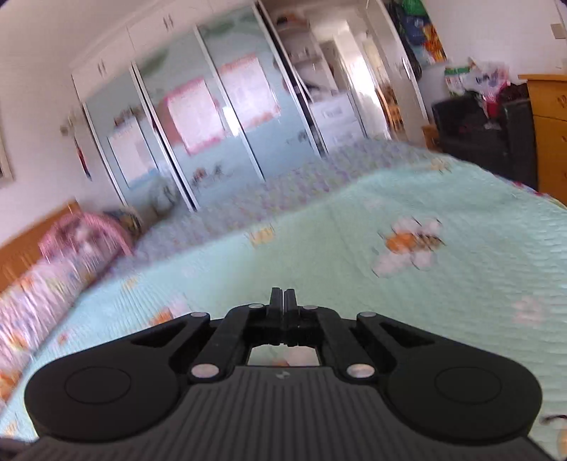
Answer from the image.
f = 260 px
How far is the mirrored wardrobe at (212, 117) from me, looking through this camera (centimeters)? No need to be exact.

approx. 213 centimeters

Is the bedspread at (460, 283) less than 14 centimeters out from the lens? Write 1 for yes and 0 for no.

0

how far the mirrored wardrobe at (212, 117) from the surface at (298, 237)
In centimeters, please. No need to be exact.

approx. 191 centimeters

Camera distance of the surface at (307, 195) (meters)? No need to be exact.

approx. 0.94 meters

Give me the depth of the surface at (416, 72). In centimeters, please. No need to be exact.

approx. 194 centimeters

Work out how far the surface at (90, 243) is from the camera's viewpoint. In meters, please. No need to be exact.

approx. 1.13 meters

